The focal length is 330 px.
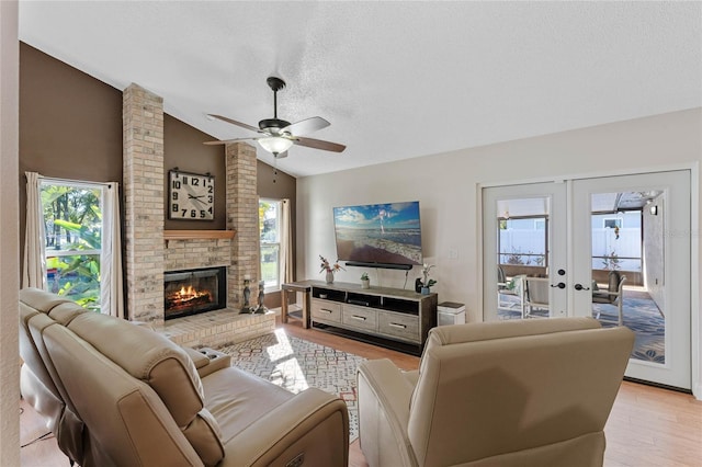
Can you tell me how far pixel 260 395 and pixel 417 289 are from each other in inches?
105

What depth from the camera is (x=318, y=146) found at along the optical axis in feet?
9.63

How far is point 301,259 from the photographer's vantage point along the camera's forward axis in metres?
5.89

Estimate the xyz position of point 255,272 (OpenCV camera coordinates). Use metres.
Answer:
(-1.45, 0.59, 4.95)

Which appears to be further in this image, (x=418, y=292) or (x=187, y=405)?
(x=418, y=292)

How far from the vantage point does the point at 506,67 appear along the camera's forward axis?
99.0 inches

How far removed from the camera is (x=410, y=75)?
2748 mm

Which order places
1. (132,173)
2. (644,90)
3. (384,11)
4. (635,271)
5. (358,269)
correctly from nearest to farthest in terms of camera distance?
1. (384,11)
2. (644,90)
3. (635,271)
4. (132,173)
5. (358,269)

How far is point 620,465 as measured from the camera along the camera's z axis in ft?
6.57

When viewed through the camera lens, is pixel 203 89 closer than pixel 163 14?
No

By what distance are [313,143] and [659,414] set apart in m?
3.52

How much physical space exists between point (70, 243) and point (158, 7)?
263 centimetres

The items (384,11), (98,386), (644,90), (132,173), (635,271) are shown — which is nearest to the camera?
(98,386)

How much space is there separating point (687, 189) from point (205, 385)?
409 centimetres

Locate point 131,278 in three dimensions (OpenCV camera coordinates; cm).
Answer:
(-251, 52, 373)

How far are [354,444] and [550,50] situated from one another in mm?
3047

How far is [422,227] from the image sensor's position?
4383 mm

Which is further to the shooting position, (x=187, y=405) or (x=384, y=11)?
(x=384, y=11)

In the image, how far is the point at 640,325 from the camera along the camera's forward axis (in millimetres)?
3123

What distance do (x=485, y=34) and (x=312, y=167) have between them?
344cm

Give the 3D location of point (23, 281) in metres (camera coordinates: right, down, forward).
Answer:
(-3.01, 0.44, 3.01)

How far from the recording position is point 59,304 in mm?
1535

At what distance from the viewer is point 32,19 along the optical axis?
283cm
